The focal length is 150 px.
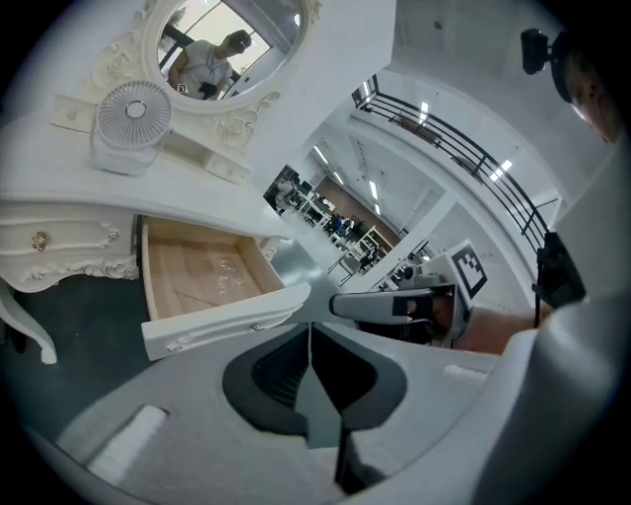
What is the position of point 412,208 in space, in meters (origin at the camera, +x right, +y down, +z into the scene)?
(2.497, -1.081, 3.292)

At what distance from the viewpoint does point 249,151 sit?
0.584 metres

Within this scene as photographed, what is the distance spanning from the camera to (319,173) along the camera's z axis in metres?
4.601

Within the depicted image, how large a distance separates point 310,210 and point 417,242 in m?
3.514

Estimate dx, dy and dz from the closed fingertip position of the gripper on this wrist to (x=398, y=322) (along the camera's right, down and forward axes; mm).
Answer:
(73, 15, 14)

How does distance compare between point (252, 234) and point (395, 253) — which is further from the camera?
point (395, 253)

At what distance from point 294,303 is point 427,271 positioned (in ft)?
0.905

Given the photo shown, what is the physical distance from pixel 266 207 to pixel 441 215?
2276mm

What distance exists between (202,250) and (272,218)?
0.278m

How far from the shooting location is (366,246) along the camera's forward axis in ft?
14.273

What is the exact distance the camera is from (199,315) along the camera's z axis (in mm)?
166

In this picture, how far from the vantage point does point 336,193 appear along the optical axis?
467.9 centimetres

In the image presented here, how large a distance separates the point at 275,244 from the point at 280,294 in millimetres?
294

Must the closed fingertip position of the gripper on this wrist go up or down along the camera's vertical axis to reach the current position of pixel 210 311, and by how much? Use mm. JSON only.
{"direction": "down", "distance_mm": 34}

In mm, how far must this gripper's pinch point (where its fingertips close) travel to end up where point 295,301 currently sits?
249

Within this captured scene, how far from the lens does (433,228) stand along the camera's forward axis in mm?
1730

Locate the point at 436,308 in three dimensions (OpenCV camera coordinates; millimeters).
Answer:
(130, 61, 127)

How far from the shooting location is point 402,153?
6.824 ft

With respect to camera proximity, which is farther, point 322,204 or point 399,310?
point 322,204

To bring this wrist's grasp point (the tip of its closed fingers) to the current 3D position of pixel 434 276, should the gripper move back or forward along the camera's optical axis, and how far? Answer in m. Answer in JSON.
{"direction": "forward", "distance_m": 0.028}

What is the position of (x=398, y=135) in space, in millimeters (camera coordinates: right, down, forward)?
(1487, -2029, 2010)

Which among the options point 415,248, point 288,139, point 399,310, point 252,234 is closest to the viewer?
point 399,310

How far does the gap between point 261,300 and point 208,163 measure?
1.669 feet

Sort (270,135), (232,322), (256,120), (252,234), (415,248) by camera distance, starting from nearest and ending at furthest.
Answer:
(232,322), (252,234), (256,120), (270,135), (415,248)

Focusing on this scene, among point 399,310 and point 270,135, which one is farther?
point 270,135

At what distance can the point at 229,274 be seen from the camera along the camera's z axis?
15.28 inches

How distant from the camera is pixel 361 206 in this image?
447.7 cm
